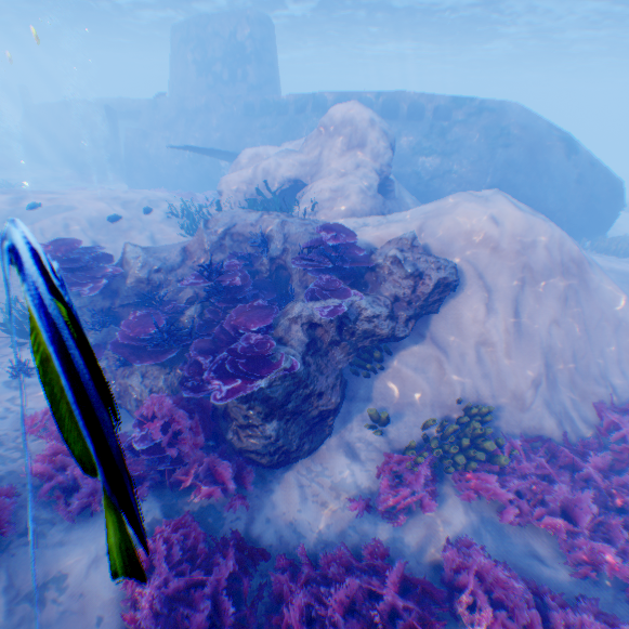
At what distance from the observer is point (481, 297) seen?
7.40 meters

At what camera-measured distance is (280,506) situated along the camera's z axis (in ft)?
18.7

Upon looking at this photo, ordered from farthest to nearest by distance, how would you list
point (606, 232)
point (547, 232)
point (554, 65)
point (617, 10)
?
1. point (554, 65)
2. point (617, 10)
3. point (606, 232)
4. point (547, 232)

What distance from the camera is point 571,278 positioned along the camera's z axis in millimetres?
7598

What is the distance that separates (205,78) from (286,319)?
26.0 m

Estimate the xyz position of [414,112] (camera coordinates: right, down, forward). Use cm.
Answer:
(501, -1022, 1776)

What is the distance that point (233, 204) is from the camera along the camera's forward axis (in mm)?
13420

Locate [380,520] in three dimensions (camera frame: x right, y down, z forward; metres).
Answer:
(1.08, 3.40, 5.69)

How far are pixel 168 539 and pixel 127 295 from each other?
5889 mm

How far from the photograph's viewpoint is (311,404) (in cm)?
618

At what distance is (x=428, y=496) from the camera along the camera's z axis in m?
5.83

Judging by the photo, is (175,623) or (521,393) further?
(521,393)

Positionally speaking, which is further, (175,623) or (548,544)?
(548,544)

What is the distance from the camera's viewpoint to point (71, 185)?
26405 millimetres

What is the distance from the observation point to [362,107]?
13.0 meters

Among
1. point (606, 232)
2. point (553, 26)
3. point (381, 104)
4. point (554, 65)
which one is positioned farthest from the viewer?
point (554, 65)

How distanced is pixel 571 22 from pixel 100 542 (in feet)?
138

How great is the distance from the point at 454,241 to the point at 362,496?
557 cm

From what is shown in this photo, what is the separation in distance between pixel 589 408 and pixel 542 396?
3.71ft

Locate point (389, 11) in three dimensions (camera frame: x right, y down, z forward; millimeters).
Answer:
(5795, -23662, 27542)

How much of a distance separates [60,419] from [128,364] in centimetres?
764

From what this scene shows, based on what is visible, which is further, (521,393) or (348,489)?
(521,393)

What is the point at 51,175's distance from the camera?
96.4 feet
